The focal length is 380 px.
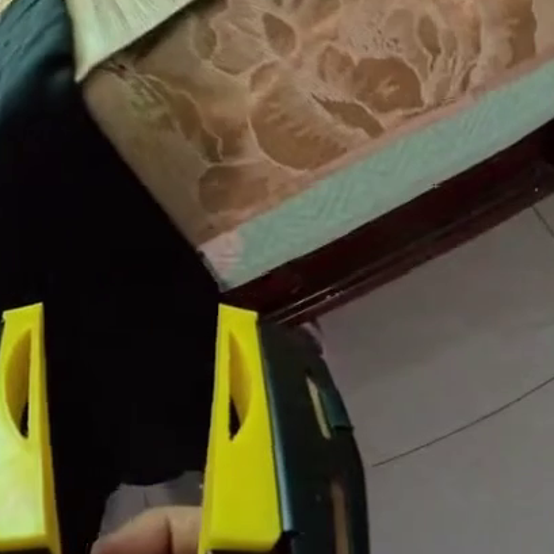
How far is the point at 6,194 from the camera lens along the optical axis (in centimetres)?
21.4

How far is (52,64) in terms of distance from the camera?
227 millimetres

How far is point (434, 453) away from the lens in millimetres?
531

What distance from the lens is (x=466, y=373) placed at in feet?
1.866

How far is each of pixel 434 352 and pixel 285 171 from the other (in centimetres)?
44.2

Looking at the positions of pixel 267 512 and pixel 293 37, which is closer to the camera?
pixel 267 512

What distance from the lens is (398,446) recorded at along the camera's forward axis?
550 mm

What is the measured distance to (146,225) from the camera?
0.272 m

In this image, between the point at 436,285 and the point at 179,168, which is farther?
the point at 436,285

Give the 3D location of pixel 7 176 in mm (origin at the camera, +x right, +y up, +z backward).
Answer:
(-180, 78, -213)

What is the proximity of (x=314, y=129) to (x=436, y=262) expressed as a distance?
1.526 feet

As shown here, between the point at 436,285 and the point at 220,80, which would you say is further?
the point at 436,285

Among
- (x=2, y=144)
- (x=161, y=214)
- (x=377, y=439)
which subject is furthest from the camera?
(x=377, y=439)

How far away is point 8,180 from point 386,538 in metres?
0.644

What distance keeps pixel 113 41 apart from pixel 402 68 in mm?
206

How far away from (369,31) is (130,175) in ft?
0.642

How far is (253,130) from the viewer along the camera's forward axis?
0.254 meters

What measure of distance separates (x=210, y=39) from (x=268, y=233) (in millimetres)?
157

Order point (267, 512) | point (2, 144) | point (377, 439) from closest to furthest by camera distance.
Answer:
point (267, 512), point (2, 144), point (377, 439)

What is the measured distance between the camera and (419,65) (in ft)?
0.830

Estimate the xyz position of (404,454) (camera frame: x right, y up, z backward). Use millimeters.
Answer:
(210, -255, -544)

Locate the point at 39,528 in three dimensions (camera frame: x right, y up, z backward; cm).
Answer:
(-3.7, -4.3, -4.5)

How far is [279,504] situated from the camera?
0.212 ft
